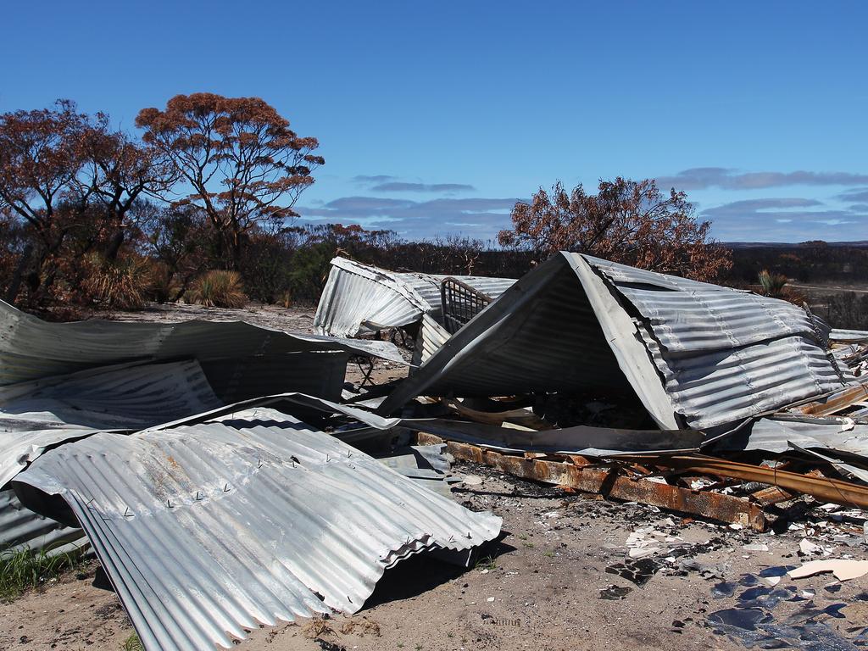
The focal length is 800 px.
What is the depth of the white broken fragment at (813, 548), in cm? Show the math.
Opposite edges: (799, 542), (826, 555)
Real size ≈ 17.6 cm
Size in the image = √((826 - 799)² + (555 - 542)²) = 30 px
Distance = focal length · real size / size in the image = 800 · 17.6 / 30 = 469.3 cm
